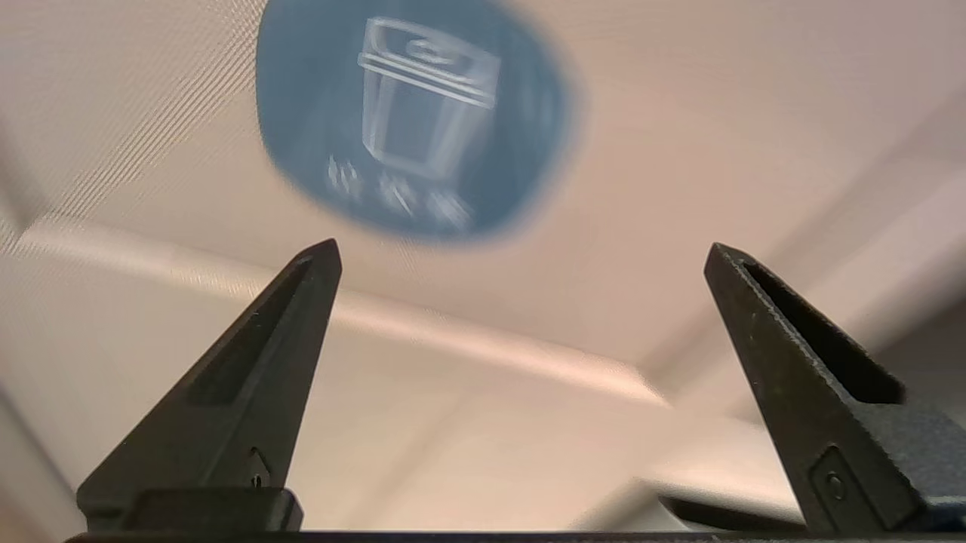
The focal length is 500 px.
**Question:** Ignore everything else; how wide is the icon located at <416, 120>?
**Answer:** 4.0 cm.

